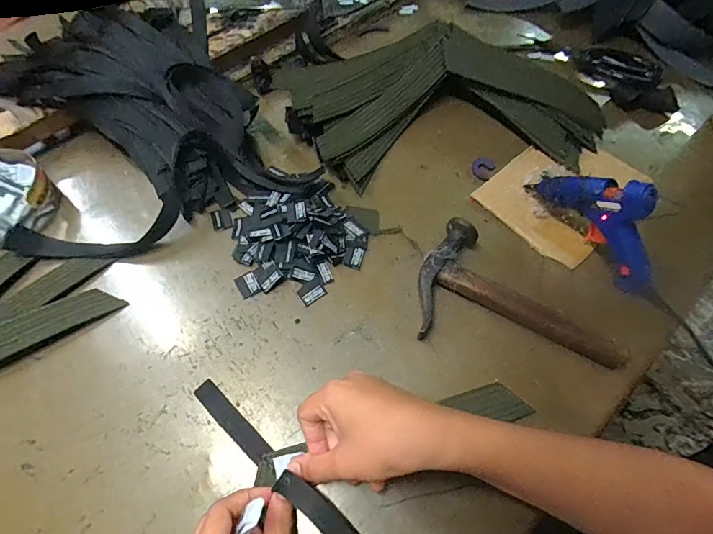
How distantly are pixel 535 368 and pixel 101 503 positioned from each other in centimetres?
36.1

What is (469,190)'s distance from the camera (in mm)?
455

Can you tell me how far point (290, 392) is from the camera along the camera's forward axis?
344 millimetres

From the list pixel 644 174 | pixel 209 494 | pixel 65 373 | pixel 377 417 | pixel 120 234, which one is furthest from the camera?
pixel 644 174

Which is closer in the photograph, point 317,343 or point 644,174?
point 317,343

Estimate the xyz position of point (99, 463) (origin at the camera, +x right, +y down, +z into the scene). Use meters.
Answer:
(-0.197, 0.150, 0.313)

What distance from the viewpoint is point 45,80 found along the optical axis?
0.45 m

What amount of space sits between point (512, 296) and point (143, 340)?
33.0 centimetres

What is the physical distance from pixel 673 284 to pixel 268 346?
0.49 meters

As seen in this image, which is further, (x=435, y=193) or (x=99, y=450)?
(x=435, y=193)

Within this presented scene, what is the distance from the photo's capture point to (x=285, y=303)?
38.2cm

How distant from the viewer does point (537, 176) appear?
46.1 cm

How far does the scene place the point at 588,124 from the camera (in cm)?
48.5

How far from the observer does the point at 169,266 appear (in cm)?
40.0

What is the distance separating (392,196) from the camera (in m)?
0.46

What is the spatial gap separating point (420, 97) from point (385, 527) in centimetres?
44.2

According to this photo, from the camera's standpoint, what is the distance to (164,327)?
36.8 cm

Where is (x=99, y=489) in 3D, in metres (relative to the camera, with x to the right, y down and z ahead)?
(-0.191, 0.166, 0.304)

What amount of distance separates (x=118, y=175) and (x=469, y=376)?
0.42 m

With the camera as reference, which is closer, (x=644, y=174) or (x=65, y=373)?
(x=65, y=373)

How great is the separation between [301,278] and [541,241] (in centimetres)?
24.7

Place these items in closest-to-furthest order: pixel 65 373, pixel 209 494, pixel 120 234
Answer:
pixel 209 494
pixel 65 373
pixel 120 234

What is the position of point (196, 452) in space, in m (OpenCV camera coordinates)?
(-0.124, 0.144, 0.318)
